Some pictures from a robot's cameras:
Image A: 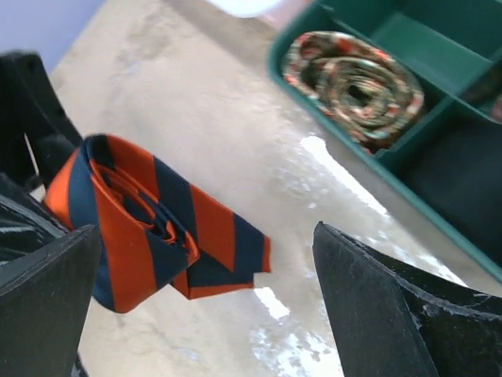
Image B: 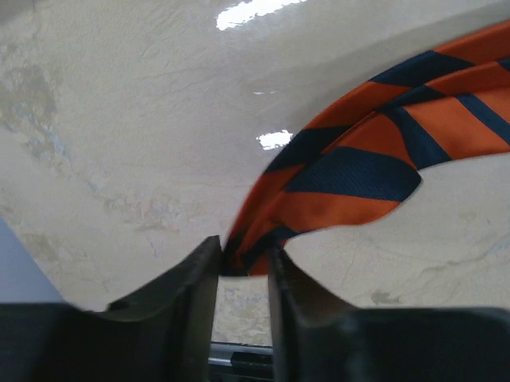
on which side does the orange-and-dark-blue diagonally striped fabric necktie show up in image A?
left
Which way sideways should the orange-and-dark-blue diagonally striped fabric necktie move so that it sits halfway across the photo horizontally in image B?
left
